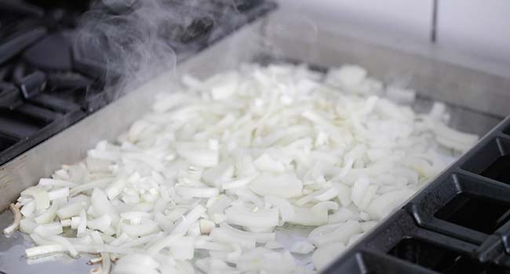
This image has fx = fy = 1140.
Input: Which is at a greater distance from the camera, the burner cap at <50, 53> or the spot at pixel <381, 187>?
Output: burner cap at <50, 53>
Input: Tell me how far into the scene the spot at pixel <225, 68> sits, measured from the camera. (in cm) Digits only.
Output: 207
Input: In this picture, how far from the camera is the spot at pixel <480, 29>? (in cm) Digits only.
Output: 198
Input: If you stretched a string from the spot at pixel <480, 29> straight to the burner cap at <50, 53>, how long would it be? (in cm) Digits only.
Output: 76
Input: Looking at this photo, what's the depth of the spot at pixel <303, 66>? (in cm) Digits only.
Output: 207
